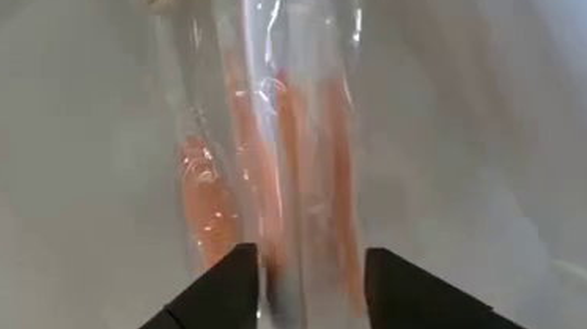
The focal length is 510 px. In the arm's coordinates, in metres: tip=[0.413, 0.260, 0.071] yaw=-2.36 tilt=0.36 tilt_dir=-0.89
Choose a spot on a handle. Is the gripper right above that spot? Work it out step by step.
Handle: at (307, 268)
Spot straight below the gripper: (307, 259)
Offset right in the picture ≈ 0.001 m
Offset up in the picture ≈ -0.002 m
Picture right, in the arm's axes = (cos(yaw), sin(yaw)) = (cos(-2.36), sin(-2.36)) = (-0.710, -0.704)
Picture up, in the arm's axes = (-sin(yaw), cos(yaw)) = (0.704, -0.710)
Move = offset right × picture right + offset up × picture up = 0.001 × (-0.710, -0.704) + (-0.002) × (0.704, -0.710) = (-0.002, 0.001) m
Goal = tip + move = (0.413, 0.260) + (-0.002, 0.001) = (0.411, 0.261) m
Length of the move = √((-0.002)² + 0.001²) = 0.002 m
Lined up (within 0.02 m)? 0.002 < 0.02, so yes
